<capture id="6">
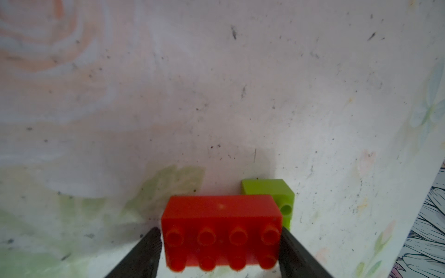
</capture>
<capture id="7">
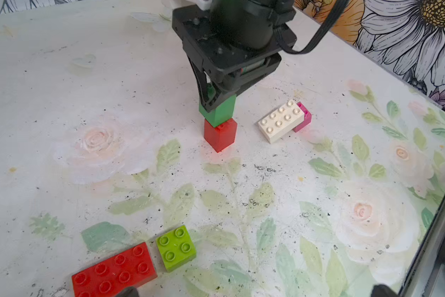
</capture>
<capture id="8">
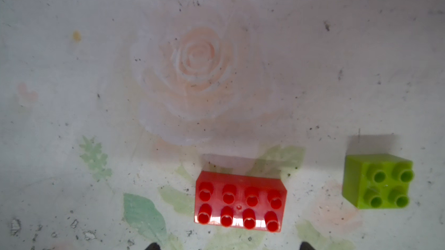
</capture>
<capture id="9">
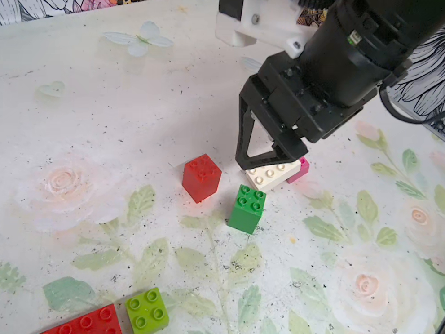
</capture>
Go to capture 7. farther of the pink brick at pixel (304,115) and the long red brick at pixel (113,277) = The pink brick
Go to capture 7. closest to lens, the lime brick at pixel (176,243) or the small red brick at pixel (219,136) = The lime brick
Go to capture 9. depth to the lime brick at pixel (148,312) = 10.4 inches
